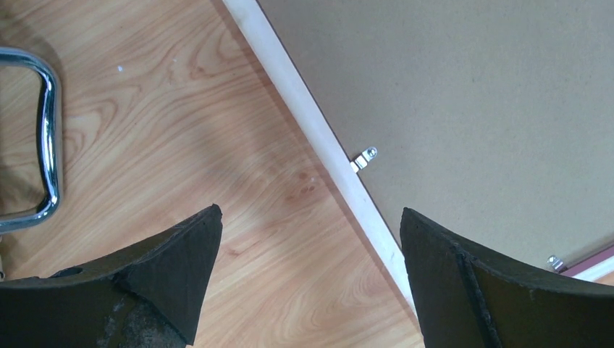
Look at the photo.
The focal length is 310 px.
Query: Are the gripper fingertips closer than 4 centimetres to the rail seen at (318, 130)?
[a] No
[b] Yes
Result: [a] No
